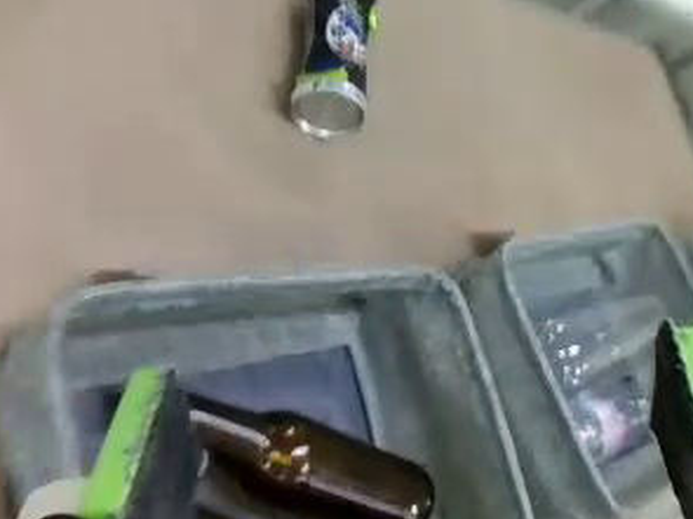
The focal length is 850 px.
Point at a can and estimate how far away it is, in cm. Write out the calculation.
Pixel: (330, 95)
Edge pixels: (303, 50), (366, 58)
Size in the image = √((366 - 303)² + (58 - 50)²) = 64 px
True size ≈ 4.7 cm
Distance from the camera = focal length · true size / size in the image = 850 · 4.7 / 64 = 62.4 cm
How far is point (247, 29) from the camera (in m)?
0.63
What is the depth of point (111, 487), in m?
0.11
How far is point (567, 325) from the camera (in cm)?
74.9
